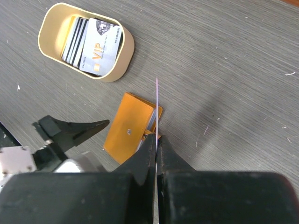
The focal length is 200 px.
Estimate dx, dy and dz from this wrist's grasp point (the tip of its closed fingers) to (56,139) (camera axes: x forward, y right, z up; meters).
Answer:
(0.056, -0.098, -0.008)

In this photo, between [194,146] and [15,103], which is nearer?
[194,146]

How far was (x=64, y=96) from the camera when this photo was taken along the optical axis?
41.9 centimetres

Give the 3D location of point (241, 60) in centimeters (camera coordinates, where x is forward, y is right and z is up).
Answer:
(28.5, 13.4, 7.5)

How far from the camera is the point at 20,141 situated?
0.47 metres

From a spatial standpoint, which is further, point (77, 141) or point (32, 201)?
point (77, 141)

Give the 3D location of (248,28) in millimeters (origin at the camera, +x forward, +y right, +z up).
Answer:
(284, 143, 121)

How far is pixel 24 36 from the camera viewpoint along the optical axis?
47.7cm

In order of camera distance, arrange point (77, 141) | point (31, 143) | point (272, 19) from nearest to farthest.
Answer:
point (77, 141)
point (272, 19)
point (31, 143)

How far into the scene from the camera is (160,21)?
1.116 ft

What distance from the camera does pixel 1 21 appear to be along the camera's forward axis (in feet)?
1.69

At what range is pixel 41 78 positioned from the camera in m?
0.45

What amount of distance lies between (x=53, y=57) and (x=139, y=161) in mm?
385

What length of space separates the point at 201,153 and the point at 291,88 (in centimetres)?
15.1

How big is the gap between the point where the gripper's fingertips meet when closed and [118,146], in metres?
0.19

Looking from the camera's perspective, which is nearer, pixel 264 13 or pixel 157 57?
pixel 264 13

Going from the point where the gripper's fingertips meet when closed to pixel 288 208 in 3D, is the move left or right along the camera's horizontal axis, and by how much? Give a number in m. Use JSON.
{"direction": "right", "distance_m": 0.016}

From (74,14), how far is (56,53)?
8.5 centimetres

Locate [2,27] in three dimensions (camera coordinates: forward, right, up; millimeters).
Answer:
(511, -357, 207)

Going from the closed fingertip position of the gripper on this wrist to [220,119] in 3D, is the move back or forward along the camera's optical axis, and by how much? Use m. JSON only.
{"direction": "forward", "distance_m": 0.144}

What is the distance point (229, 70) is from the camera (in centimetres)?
29.2

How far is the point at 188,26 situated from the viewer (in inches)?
12.63

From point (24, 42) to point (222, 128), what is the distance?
1.546ft

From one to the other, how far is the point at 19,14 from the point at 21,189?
58.6cm

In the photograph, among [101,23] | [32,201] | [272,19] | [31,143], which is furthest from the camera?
[31,143]

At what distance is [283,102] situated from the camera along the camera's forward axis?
0.26 m
